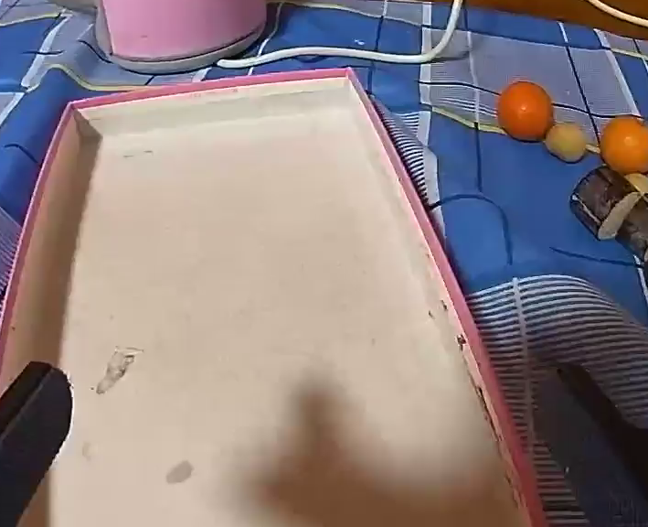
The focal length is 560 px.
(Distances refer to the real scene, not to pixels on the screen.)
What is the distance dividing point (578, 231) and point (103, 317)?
0.830ft

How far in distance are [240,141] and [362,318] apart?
15.0 centimetres

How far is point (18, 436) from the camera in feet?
0.26

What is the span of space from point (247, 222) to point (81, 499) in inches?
6.26

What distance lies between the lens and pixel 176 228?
285mm

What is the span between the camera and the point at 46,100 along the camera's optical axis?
13.74 inches

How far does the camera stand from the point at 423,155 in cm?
30.2

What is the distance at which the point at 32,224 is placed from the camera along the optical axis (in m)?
0.25

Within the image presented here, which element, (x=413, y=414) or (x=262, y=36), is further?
(x=262, y=36)

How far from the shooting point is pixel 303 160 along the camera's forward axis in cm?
32.2

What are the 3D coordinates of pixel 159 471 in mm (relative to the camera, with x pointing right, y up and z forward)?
(-61, -80, 196)

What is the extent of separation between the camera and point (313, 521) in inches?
7.30

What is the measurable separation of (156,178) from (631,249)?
0.903ft

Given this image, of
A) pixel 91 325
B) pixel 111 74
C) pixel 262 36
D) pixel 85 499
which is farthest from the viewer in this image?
pixel 262 36

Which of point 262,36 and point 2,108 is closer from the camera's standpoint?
point 2,108

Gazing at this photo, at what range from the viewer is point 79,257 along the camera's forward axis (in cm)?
27.0

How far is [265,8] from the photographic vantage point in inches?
16.76

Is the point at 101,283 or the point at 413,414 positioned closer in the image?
the point at 413,414

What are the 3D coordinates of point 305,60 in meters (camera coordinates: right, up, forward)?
(-0.013, 0.153, 0.408)

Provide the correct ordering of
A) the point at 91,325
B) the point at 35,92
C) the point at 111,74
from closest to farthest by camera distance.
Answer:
the point at 91,325, the point at 35,92, the point at 111,74

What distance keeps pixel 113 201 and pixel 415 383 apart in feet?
0.63

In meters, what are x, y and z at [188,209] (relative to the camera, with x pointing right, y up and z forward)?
(-0.072, 0.028, 0.295)

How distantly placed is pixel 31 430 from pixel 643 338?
21.9 centimetres
